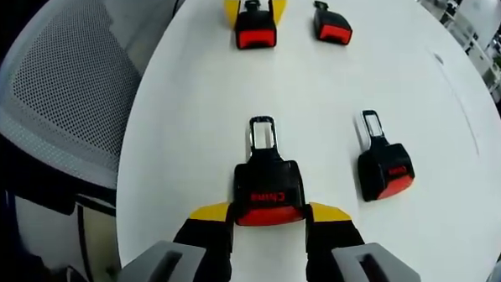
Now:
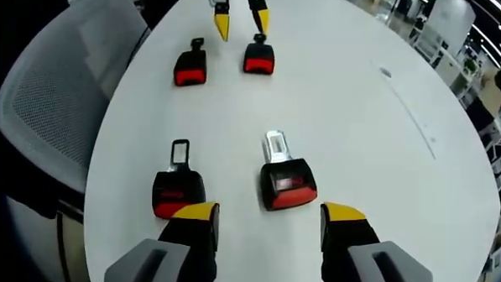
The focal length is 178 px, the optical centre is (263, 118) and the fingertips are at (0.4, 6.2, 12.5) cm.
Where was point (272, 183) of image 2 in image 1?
[380, 172]
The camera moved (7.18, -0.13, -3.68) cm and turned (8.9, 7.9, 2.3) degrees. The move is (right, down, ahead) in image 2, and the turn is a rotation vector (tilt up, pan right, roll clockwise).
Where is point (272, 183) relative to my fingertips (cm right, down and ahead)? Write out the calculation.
Match in image 1: (380, 172)
Lens distortion: too large to triangulate
Depth by eye ~ 15.8 cm
Right of the camera ~ 0.8 cm
Down from the camera ~ 6.1 cm
From the fingertips = (right, down, depth) - fingertips = (0.8, 6.1, 15.8) - (0.4, 6.2, 12.5) = (0.4, -0.1, 3.3) cm
Would closing now pinch that exact spot? no
